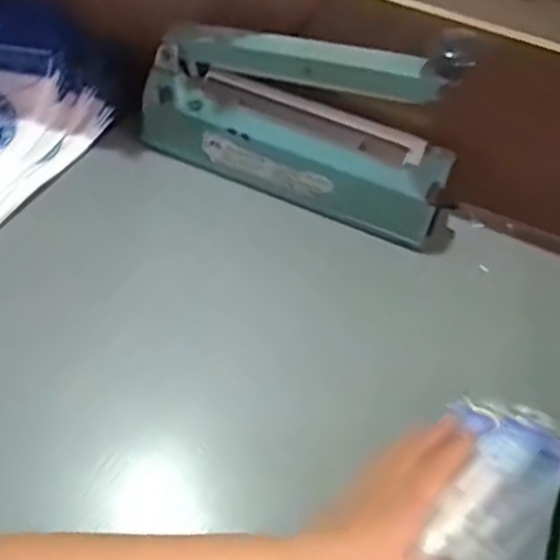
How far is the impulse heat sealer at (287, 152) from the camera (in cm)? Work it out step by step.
Endpoints: (154, 62), (475, 62)
True span ≈ 29.2 cm
Apparent span = 475 - 154 = 321 px
Focal length ≈ 610 px
Depth = focal length · true span / apparent span = 610 · 29.2 / 321 = 55.5 cm
